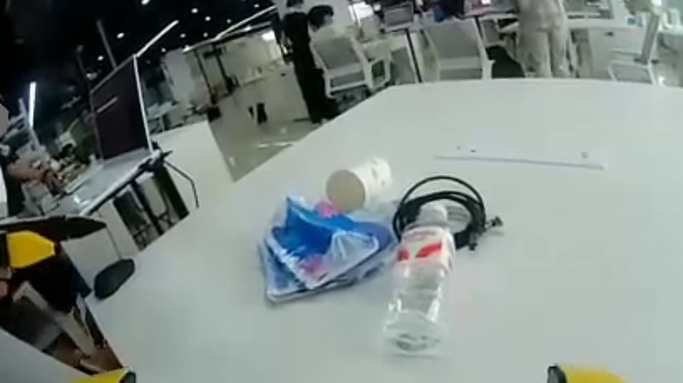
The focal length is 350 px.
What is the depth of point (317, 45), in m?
2.979
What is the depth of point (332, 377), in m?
0.283
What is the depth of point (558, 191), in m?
0.405
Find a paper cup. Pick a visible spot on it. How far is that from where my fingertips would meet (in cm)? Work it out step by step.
Where the fingertips would meet: at (369, 370), depth ≈ 12.8 cm
Paper cup: at (355, 186), depth ≈ 48.0 cm
Forward = object depth − fingertip depth = 48.0 − 12.8 = 35.2 cm
Right of the fingertips ≈ 1.0 cm
Down from the fingertips ≈ -10.9 cm
Total distance = √(forward² + right² + down²) = √(35.2² + 1.0² + (-10.9)²) = 36.9 cm
